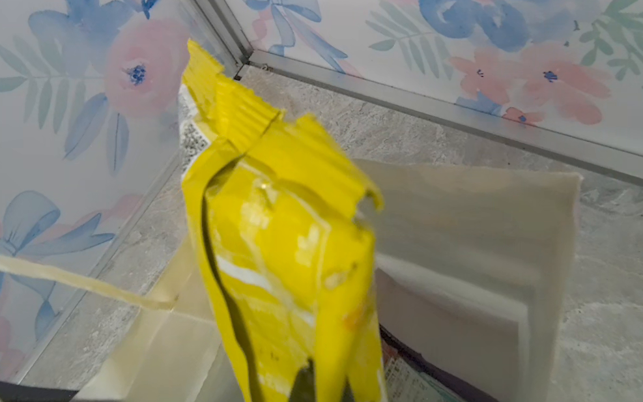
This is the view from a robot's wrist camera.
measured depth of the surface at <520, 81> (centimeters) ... 41.7
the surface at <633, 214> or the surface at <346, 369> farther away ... surface at <633, 214>
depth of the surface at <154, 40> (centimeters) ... 57.4
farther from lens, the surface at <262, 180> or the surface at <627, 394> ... surface at <627, 394>
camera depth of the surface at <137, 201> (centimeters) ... 64.6
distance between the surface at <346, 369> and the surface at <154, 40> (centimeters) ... 59.3
